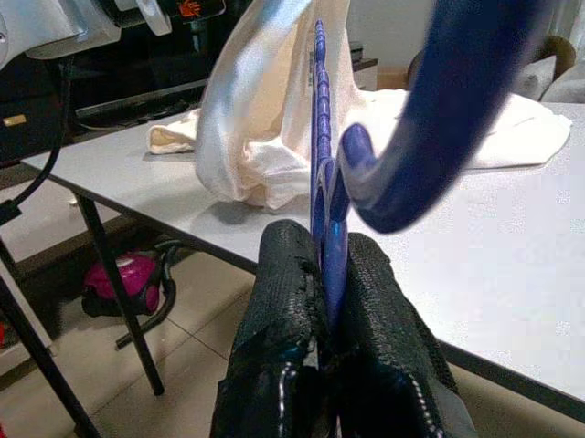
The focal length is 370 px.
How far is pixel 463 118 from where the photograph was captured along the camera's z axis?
0.149 ft

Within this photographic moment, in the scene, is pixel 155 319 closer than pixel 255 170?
No

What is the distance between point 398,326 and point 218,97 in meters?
0.274

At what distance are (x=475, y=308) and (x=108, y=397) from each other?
1061 millimetres

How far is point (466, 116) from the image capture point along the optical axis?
45 mm

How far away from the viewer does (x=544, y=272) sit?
0.932 ft

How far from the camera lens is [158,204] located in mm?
458

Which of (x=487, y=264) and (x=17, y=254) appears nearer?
(x=487, y=264)

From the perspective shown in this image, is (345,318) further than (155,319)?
No

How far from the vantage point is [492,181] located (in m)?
0.411

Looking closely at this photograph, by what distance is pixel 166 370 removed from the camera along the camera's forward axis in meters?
1.048

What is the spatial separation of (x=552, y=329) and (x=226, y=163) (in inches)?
10.78

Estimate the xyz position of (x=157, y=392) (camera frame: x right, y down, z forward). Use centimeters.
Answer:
(-37.0, 47.0, 97.3)

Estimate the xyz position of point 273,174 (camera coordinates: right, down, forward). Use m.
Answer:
(-0.021, -0.039, 0.347)

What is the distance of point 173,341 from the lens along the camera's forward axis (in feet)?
3.722

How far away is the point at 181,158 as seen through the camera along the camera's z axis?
616 mm

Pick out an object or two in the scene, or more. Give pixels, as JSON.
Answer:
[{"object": "blue wire", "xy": [321, 136]}]

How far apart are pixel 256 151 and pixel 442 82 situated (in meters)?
0.304
